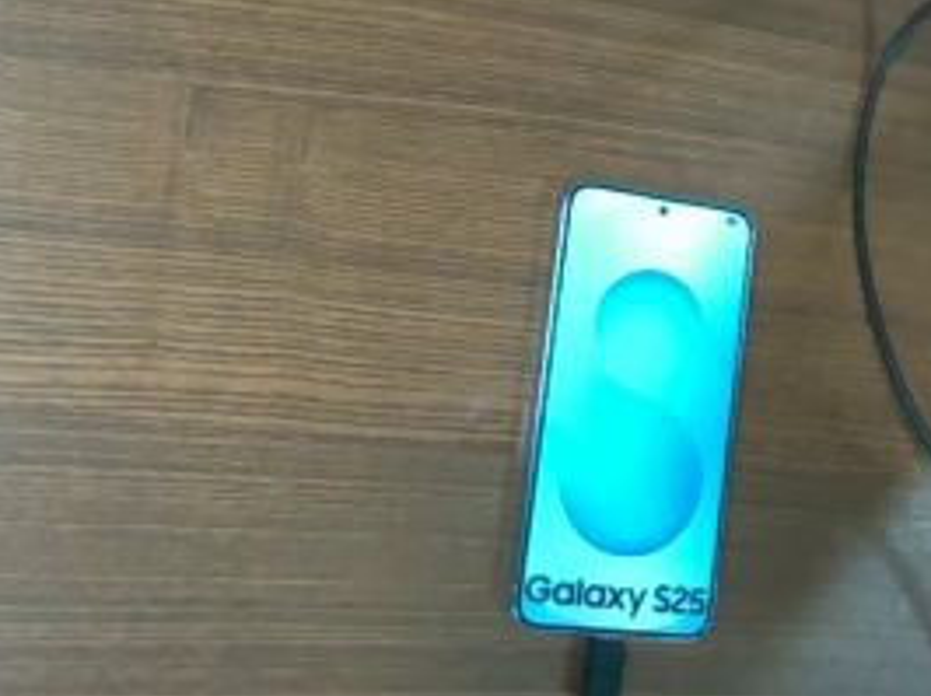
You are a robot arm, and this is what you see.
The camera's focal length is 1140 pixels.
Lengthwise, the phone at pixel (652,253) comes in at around 6 in.
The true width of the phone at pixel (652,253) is 3 in.
